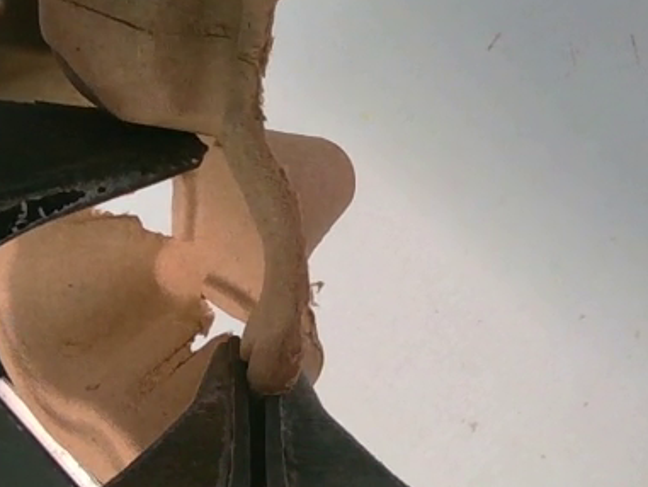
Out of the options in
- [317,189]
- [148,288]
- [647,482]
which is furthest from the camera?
[647,482]

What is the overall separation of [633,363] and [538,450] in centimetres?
6.3

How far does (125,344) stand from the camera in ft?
0.581

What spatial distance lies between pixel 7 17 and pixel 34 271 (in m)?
0.061

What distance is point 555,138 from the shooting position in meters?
0.381

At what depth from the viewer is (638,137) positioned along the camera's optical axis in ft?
1.231

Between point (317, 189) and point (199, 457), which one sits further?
point (317, 189)

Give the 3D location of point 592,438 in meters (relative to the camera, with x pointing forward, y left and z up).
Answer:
(0.368, -0.132, -0.096)

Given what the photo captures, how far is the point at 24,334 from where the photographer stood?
6.73 inches

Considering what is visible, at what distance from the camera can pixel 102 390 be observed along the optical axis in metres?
0.166

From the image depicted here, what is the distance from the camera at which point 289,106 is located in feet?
1.323

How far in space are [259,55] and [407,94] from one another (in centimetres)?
29.6

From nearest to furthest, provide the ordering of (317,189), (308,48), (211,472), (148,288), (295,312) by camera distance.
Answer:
(211,472)
(295,312)
(317,189)
(148,288)
(308,48)

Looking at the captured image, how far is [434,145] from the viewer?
39.0 centimetres

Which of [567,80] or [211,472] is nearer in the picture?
[211,472]

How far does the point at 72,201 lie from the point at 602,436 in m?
0.325

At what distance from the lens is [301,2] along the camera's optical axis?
0.407 metres

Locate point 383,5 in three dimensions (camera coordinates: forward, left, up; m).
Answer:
(0.399, -0.031, 0.126)

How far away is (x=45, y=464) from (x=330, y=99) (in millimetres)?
262

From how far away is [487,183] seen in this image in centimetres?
38.5

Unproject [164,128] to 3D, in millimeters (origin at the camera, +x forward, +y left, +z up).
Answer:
(133, 29, 21)

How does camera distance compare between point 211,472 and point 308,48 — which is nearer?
point 211,472

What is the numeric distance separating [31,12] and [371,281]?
0.896 feet
